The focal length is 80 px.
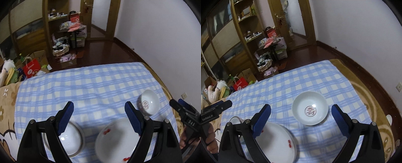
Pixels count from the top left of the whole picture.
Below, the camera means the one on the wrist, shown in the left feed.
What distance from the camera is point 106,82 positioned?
14.62 inches

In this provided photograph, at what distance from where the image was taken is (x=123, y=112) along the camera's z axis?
11.08 inches

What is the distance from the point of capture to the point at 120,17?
1.399m

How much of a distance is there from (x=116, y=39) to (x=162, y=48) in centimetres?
129.8

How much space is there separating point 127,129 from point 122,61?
4.236ft

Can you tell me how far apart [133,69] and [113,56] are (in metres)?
1.042

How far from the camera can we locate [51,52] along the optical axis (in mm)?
1062

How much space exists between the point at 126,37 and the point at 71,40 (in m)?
1.217

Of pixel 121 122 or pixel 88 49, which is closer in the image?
pixel 121 122

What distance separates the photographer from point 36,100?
271 mm

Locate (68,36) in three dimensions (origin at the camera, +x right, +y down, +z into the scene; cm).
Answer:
(-59.2, -87.1, 121.4)

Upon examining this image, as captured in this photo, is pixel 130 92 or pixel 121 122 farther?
pixel 130 92

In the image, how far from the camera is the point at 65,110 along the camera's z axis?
8.5cm

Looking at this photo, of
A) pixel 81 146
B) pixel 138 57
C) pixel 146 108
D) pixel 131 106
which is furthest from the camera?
pixel 138 57

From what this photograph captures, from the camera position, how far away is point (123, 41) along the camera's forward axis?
1.646 meters

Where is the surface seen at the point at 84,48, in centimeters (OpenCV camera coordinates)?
(-31.0, -69.1, 147.1)

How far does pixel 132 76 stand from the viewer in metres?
0.407
